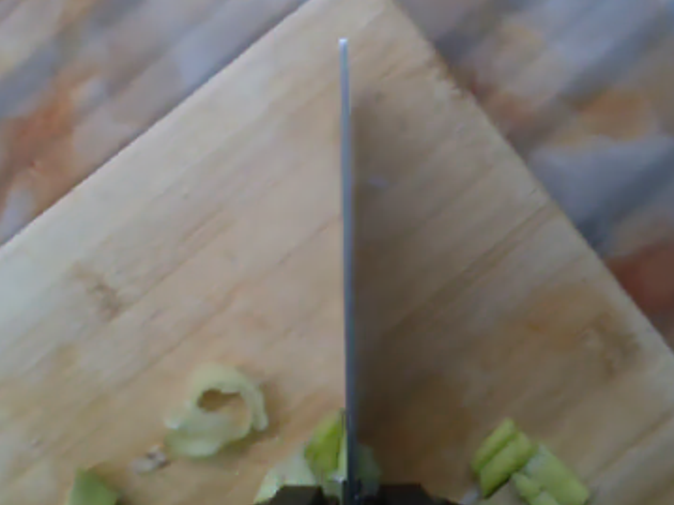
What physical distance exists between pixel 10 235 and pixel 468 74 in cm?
16.3

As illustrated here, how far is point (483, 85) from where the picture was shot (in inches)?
11.26

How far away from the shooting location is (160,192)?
0.888ft

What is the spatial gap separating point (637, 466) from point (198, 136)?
0.18 meters

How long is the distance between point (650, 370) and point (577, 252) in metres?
0.05

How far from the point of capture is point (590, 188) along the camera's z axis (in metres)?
0.29

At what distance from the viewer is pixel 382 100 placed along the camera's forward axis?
0.882 ft

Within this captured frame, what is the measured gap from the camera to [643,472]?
28.2cm

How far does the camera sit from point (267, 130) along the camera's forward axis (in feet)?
0.88

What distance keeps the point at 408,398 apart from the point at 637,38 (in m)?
0.14

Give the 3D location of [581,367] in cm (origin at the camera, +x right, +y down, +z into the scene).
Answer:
(8.1, 3.8, 27.8)

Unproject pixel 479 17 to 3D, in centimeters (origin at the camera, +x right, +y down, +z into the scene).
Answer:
(4.8, -7.9, 28.4)

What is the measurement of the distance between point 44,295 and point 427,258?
12.3cm

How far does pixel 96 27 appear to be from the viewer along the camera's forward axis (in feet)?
0.93

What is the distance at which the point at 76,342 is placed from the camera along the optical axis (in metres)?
0.28

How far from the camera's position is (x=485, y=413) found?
27.9 cm

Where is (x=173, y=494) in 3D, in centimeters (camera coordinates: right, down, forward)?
(-5.4, 7.9, 28.0)

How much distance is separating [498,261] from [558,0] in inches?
3.56
